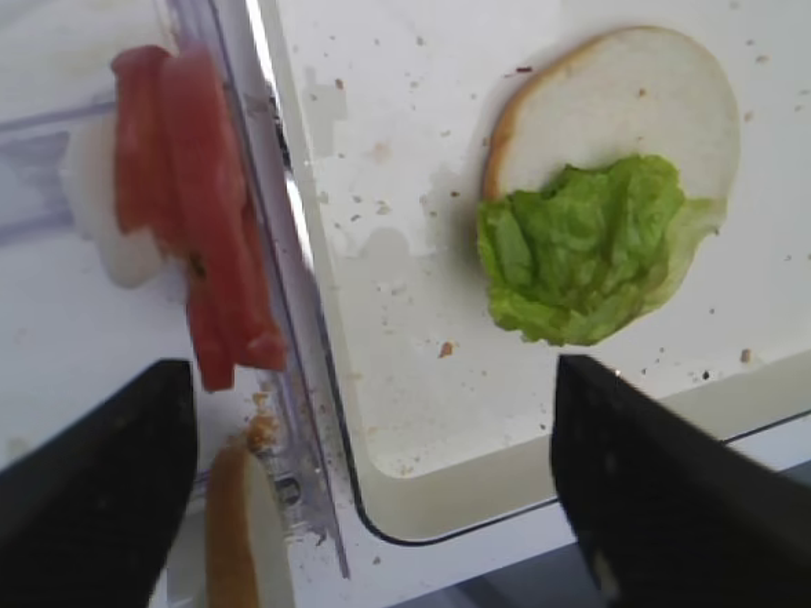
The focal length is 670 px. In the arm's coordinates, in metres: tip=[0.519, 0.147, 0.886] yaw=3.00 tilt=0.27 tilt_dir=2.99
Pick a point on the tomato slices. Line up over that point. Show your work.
Tomato slices: pixel (196, 213)
Where the gripper would land: (281, 217)
Error right in the picture: about -0.028 m
Error up in the picture: about 0.024 m
Picture right, in the arm's axes = (cos(yaw), sin(yaw)) = (cos(3.00), sin(3.00)) = (-0.990, 0.141)
Picture up, in the arm's axes = (-sin(yaw), cos(yaw)) = (-0.141, -0.990)
Move = error right * picture right + error up * picture up = -0.028 * (-0.990, 0.141) + 0.024 * (-0.141, -0.990) = (0.024, -0.028) m
Target = tip + move = (0.519, 0.147) + (0.024, -0.028) = (0.543, 0.119) m
Length of the move = sqrt(0.024^2 + (-0.028)^2) = 0.037 m
Lined up before the move (within 0.02 m)? 0.037 >= 0.02, so no
